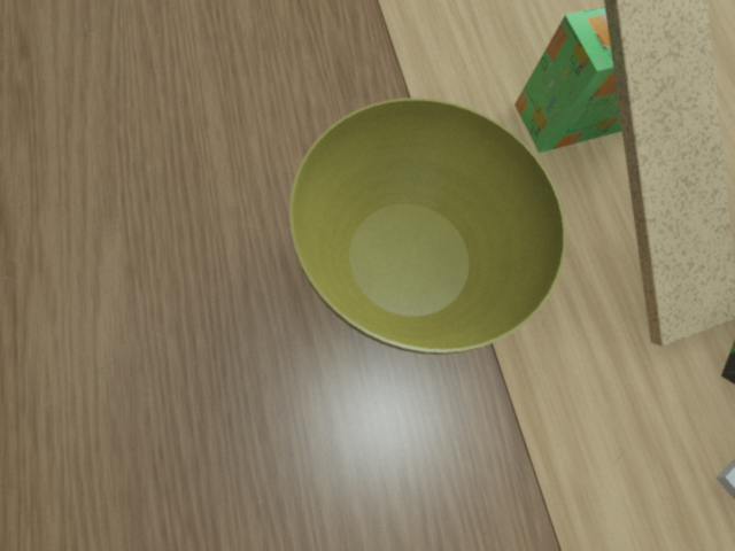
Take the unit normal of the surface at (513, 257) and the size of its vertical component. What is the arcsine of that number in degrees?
36°.
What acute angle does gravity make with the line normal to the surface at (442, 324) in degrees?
47°.
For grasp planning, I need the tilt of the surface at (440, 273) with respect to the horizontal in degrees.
0°.
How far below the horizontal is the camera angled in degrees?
68°.
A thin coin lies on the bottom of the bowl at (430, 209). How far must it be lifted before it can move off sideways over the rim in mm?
50 mm.
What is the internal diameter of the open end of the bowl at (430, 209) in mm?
121 mm.
